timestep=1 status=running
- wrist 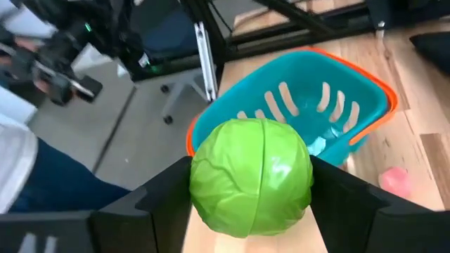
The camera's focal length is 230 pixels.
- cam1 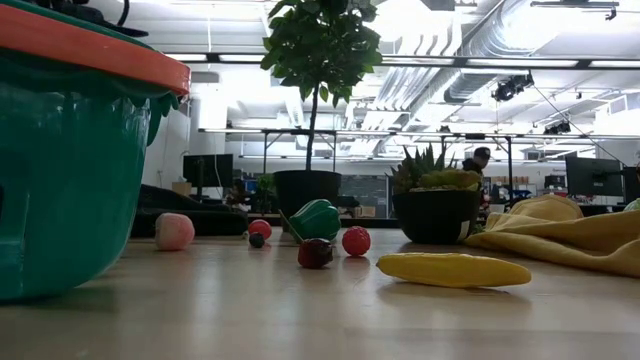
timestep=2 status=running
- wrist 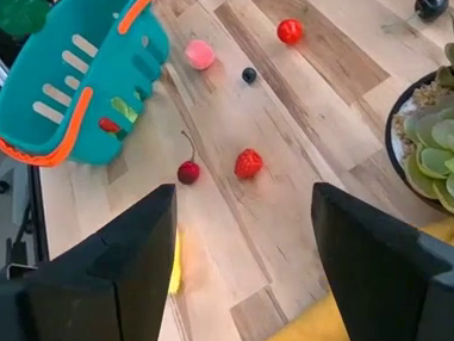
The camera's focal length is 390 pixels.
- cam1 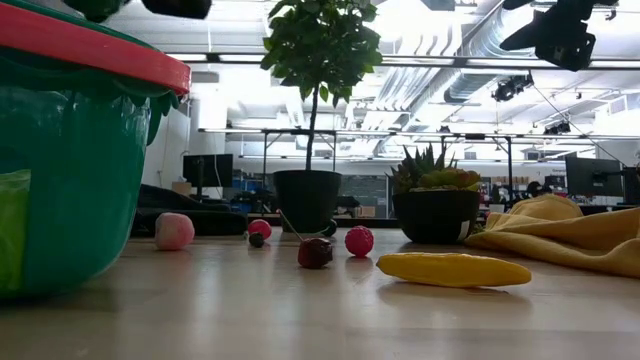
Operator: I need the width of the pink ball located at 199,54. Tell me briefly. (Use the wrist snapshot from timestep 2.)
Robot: Maybe 35 mm.
